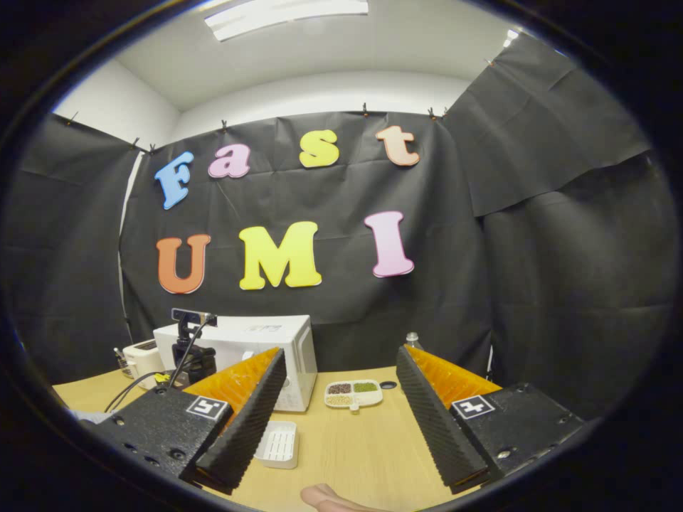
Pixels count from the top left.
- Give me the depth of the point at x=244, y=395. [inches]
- 3 inches
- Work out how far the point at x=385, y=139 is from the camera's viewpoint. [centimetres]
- 97 centimetres
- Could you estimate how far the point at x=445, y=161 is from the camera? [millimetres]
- 942 millimetres
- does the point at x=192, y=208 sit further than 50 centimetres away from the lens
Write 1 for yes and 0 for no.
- 1
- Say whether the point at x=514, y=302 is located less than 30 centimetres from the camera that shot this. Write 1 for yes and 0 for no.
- 0
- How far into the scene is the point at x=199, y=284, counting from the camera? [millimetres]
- 849 millimetres
